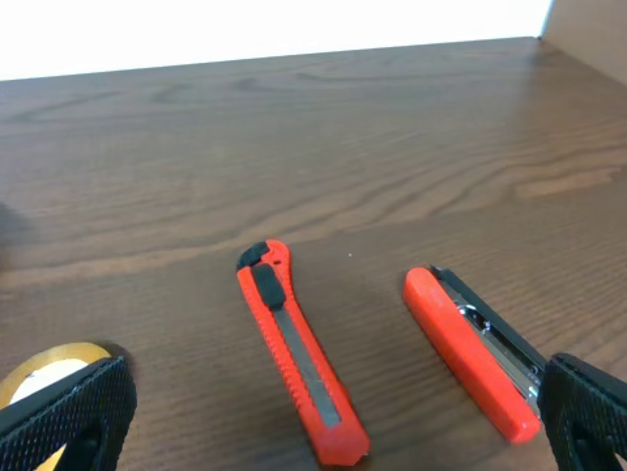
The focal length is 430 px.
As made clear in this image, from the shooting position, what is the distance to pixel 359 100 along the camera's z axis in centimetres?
46.2

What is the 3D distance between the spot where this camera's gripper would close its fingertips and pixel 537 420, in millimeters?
144

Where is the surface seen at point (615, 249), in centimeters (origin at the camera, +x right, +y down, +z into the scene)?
(21.9, 1.0, 29.3)

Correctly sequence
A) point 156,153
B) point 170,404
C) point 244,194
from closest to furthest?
point 170,404 < point 244,194 < point 156,153

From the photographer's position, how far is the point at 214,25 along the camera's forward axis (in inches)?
20.16

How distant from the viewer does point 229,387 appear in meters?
0.221

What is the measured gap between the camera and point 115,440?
0.298 feet

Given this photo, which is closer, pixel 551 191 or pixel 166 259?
pixel 166 259

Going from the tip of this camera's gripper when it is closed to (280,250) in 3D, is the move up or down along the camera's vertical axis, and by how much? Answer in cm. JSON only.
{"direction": "up", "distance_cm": 2.5}

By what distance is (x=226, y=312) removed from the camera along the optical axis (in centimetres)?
25.6

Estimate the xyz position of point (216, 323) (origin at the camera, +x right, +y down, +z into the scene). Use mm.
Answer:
(-56, 51, 250)

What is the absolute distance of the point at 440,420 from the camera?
0.678ft

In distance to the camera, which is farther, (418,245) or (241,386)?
(418,245)

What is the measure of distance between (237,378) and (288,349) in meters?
0.030

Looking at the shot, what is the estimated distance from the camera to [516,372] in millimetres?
207

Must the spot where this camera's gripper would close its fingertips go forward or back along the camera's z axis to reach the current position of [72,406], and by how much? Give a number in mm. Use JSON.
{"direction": "back", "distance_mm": 18}

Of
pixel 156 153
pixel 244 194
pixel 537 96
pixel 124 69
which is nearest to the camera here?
pixel 244 194

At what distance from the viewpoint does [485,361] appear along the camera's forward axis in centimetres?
20.8

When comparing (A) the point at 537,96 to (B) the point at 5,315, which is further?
(A) the point at 537,96

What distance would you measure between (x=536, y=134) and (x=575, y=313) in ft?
0.746

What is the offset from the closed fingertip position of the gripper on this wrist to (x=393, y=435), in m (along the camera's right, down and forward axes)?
(0.034, 0.061, 0.107)

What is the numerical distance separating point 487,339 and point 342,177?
182mm

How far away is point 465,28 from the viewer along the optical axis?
0.596m

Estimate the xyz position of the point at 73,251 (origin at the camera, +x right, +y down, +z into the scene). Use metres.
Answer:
(-0.161, 0.011, 0.293)

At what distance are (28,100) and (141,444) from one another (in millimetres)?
412

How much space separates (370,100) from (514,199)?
201mm

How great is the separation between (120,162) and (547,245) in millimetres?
349
